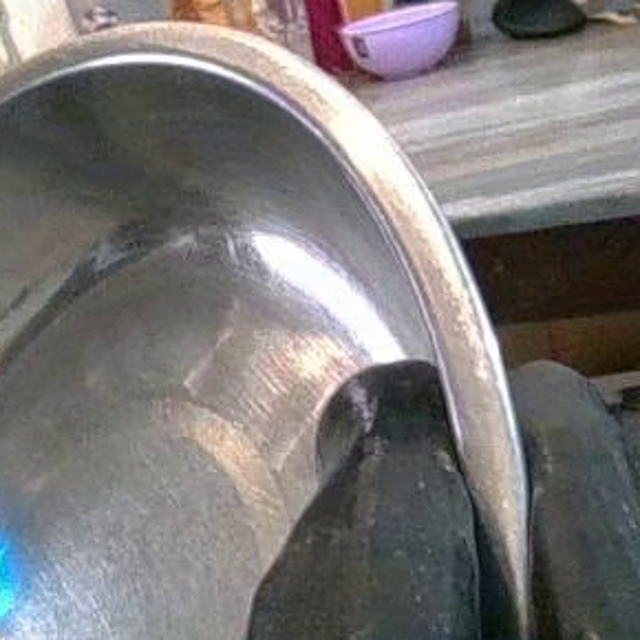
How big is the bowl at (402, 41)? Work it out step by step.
Real size: about 11.8 cm
Endpoints: (351, 57), (457, 26)
Apparent size = sqrt((457 - 351)^2 + (57 - 26)^2) = 110 px
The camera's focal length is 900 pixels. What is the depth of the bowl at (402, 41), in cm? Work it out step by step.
Depth = focal length * real size / apparent size = 900 * 11.8 / 110 = 96.5 cm
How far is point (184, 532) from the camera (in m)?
0.14
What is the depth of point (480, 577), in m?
0.07
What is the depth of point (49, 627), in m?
0.15
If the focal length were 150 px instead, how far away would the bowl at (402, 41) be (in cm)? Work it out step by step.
Depth = focal length * real size / apparent size = 150 * 11.8 / 110 = 16.1 cm
